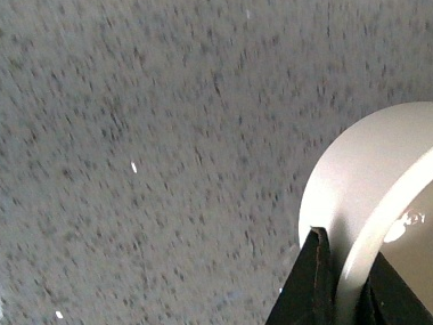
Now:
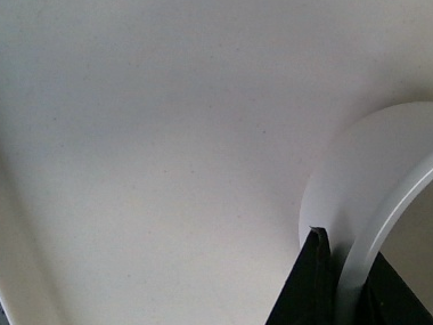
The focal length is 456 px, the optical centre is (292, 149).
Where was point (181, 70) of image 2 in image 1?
out of view
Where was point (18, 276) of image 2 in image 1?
out of view
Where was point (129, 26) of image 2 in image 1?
out of view
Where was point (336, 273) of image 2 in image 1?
on the gripper
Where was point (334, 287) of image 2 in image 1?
on the gripper
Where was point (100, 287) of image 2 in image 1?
out of view
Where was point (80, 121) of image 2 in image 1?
out of view
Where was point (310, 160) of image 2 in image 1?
out of view
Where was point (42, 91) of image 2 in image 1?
out of view
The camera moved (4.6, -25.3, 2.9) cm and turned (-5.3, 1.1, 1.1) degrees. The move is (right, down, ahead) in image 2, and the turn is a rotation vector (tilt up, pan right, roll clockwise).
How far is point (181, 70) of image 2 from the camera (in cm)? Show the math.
In image 1: out of view, so can't triangulate
Depth by eye ≈ 16.4 cm
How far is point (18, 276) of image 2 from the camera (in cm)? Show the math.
In image 1: out of view, so can't triangulate
Depth by eye ≈ 15.9 cm
